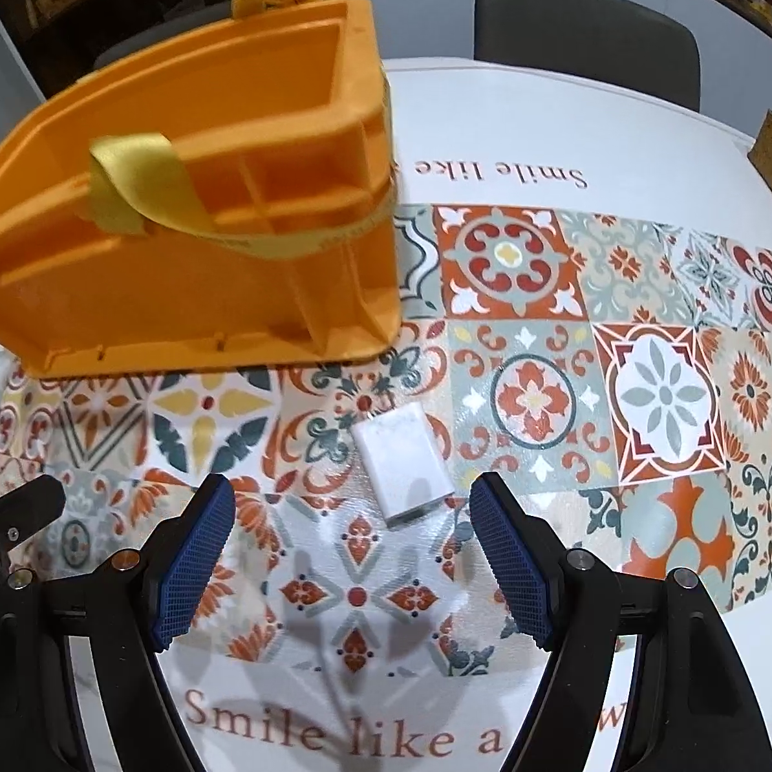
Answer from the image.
Move the patterned tile cloth seen at (655, 384), not the camera: which way, horizontally, gets it centred in the image? Answer: left
quick one: does the small white rectangular box seen at (403, 468) move right or left to get to the patterned tile cloth seen at (655, 384)? Answer: right
Is the small white rectangular box seen at (403, 468) thinner than 0.051 m across? Yes or no? Answer: yes
